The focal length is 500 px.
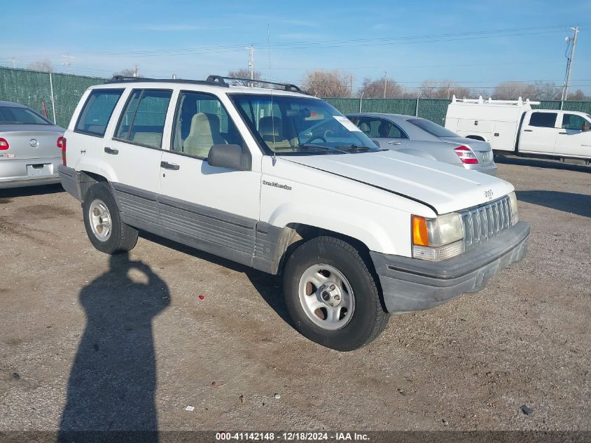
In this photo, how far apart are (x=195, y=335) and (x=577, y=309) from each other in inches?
138

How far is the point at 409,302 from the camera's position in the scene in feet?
11.0

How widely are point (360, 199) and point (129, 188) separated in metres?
2.81

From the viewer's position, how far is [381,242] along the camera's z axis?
11.1 feet

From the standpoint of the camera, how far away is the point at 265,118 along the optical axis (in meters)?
4.44

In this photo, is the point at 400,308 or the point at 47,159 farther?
the point at 47,159

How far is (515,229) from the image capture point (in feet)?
14.1

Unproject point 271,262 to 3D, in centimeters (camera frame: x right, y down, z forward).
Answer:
(-20, 33, 409)

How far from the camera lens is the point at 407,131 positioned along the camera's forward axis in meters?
10.0

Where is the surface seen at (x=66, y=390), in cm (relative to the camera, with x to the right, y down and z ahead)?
(-147, 108, 319)

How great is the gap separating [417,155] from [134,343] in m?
6.69

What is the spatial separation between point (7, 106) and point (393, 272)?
26.8 feet

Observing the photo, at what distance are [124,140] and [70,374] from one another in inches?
107

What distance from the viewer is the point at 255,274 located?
5383mm

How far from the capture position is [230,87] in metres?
4.64

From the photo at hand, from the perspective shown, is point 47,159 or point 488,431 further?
point 47,159

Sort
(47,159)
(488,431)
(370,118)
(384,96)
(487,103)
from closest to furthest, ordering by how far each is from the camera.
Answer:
(488,431), (47,159), (370,118), (487,103), (384,96)

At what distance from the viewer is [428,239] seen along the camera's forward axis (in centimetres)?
331

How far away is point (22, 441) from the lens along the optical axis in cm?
271

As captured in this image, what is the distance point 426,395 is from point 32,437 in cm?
238

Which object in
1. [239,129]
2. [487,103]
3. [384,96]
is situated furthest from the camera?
[384,96]

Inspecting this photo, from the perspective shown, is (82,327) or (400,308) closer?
(400,308)

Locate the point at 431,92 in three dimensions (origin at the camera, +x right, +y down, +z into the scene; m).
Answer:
(12.03, -11.38, 44.02)
